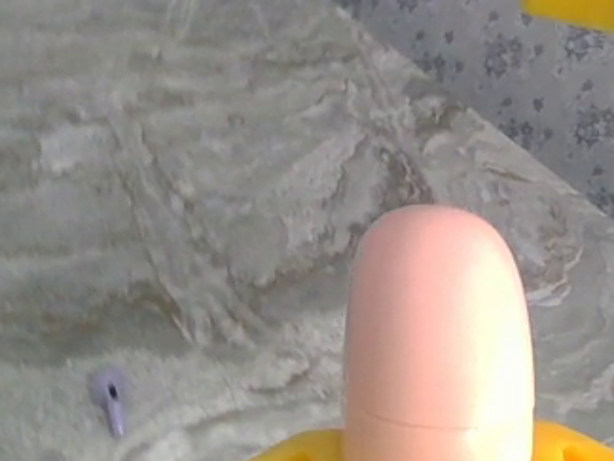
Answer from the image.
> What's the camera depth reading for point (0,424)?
34.9 cm
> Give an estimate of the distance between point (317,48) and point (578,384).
36.2 cm
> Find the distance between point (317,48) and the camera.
66.2 cm
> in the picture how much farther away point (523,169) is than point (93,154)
17.4 cm
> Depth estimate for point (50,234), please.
42.6 cm
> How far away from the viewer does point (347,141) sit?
58.4 cm
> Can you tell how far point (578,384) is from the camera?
49.2 cm
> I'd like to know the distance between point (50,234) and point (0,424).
11.3 cm
